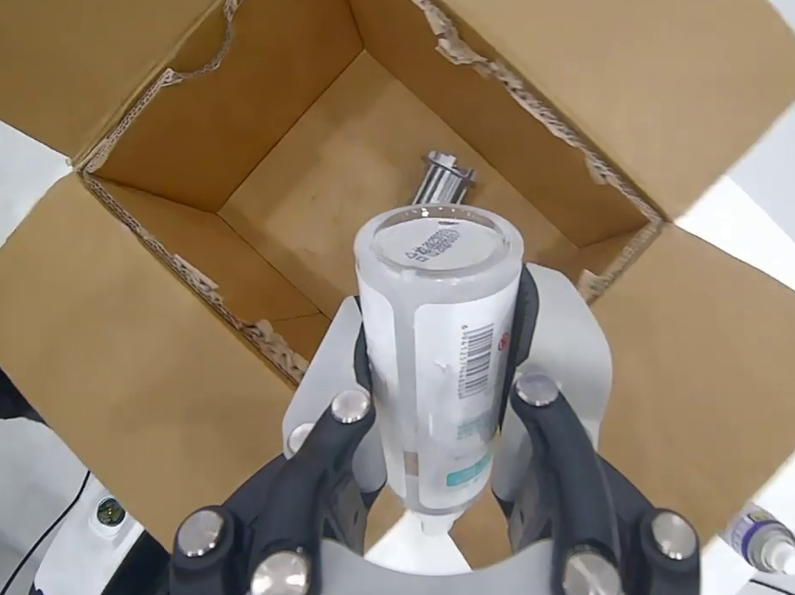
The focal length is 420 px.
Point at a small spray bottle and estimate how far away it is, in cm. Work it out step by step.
Position in the image: (766, 542)
Opposite edges: (748, 563), (784, 524)
Size in the image = sqrt((784 - 748)^2 + (563 - 524)^2) = 53 px
True size: about 4.3 cm
Depth = focal length * true size / size in the image = 420 * 4.3 / 53 = 34.1 cm
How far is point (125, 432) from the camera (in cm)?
24.3
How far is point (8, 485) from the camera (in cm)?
94.5
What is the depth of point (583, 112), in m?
0.248
